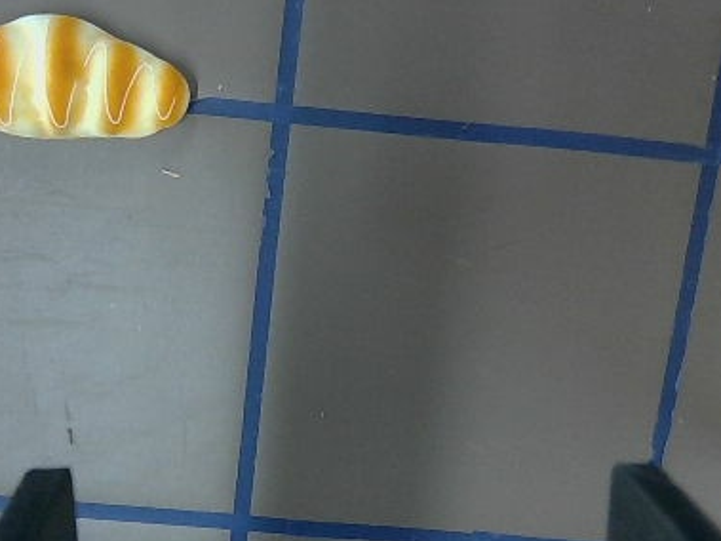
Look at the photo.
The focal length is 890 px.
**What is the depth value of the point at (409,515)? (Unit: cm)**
52.3

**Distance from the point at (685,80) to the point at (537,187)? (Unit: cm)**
9.7

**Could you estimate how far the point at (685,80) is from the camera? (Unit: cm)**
49.8

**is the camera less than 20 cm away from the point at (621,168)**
no

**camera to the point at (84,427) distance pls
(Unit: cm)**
49.4

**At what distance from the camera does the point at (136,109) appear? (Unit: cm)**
44.1

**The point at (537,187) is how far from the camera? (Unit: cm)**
49.9

